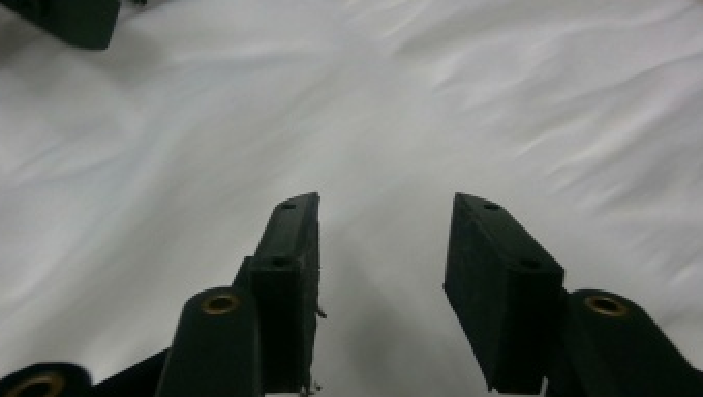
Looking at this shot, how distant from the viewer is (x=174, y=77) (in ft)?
0.820

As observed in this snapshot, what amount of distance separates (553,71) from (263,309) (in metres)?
0.227

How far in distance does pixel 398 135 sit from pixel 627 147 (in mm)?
105

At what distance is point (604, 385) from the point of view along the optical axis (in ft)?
0.181

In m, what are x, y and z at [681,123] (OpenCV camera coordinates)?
(0.158, -0.036, 0.219)

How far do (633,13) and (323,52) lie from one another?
189 millimetres

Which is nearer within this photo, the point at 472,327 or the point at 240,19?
the point at 472,327

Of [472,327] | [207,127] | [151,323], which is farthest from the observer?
[207,127]

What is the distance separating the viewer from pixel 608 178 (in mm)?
199

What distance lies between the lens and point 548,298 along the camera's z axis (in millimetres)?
73

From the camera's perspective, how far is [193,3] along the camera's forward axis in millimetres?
298

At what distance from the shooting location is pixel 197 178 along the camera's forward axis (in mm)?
201

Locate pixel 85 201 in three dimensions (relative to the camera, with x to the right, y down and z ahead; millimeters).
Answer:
(-116, 1, 193)

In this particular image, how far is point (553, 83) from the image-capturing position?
0.784 feet

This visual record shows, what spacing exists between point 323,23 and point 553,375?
0.251m

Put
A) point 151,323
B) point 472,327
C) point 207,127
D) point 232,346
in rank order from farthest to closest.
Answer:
point 207,127 → point 151,323 → point 472,327 → point 232,346

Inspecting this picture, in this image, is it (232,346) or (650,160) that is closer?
(232,346)

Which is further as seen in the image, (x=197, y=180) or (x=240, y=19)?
(x=240, y=19)

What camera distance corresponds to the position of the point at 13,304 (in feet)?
0.535

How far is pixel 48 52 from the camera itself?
26.5cm

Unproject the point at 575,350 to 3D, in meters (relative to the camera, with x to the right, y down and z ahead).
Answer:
(0.032, 0.022, 0.064)

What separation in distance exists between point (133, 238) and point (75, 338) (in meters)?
0.043

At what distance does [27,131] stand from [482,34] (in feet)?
0.827
